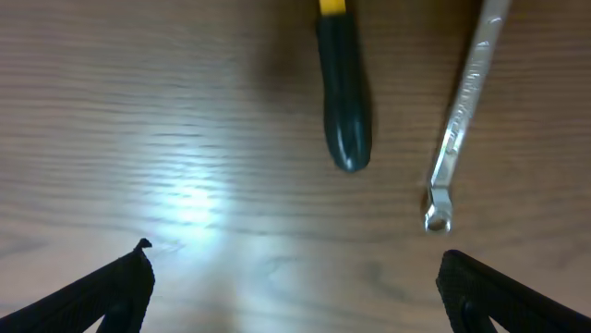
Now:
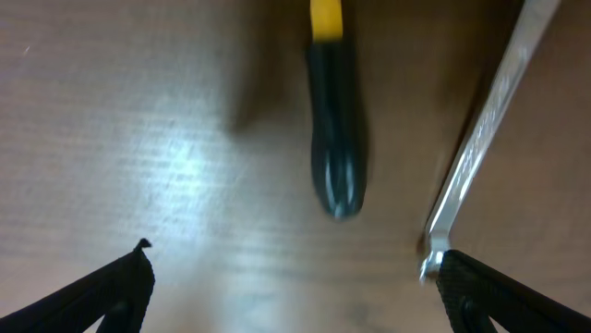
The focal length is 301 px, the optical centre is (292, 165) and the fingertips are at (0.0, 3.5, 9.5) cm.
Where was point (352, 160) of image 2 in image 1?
[359, 120]
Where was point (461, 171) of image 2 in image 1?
[453, 128]
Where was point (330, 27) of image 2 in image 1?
[335, 3]
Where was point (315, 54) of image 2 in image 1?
[324, 27]
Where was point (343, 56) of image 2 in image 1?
[346, 33]
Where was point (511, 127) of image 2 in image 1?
[494, 87]
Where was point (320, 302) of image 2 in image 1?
[336, 262]
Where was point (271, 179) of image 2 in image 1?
[288, 144]
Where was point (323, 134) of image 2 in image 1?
[333, 96]
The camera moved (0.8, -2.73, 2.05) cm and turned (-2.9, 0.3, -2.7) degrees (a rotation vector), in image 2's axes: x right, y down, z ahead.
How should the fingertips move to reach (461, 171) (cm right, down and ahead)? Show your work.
In image 1: (453, 128)
Lens distortion: small
Without the rotation = (453, 128) rotated by (2.9, -0.3, 2.7) degrees = (454, 120)
Disparity in y = 120 - 171 = -51 px
Pixels from centre = 120 - 165 = -45 px
Depth = (focal length * move down - pixels from centre * move ahead) / disparity = (301 * (-2.73) - (-45) * 2.05) / (-51) = (-821.73 - (-92.25)) / (-51) = -729.48 / (-51) = 14.3 cm
Right of the camera = (x - centre x) * depth / focal length = (461 - 292) * 14.3 / 301 = 8.0 cm
Down from the camera = (y - centre y) * depth / focal length = (171 - 165) * 14.3 / 301 = 0.3 cm
From the fingertips = (right, down, depth) - fingertips = (8.0, 0.3, 14.3) - (0.0, 3.5, 9.5) = (8.0, -3.2, 4.8) cm
Would the fingertips close on that exact spot? no
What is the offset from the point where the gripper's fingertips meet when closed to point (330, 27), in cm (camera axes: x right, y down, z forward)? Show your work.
In image 1: (335, 3)
Lens distortion: small
Without the rotation = (335, 3) rotated by (2.9, -0.3, 2.7) degrees = (343, -15)
Disparity in y = -15 - 27 = -42 px
Pixels from centre = -15 - 165 = -180 px
Depth = (focal length * move down - pixels from centre * move ahead) / disparity = (301 * (-2.73) - (-180) * 2.05) / (-42) = (-821.73 - (-369)) / (-42) = -452.73 / (-42) = 10.8 cm
Right of the camera = (x - centre x) * depth / focal length = (330 - 292) * 10.8 / 301 = 1.4 cm
Down from the camera = (y - centre y) * depth / focal length = (27 - 165) * 10.8 / 301 = -5.0 cm
From the fingertips = (right, down, depth) - fingertips = (1.4, -5.0, 10.8) - (0.0, 3.5, 9.5) = (1.4, -8.5, 1.3) cm
Would the fingertips close on that exact spot? no
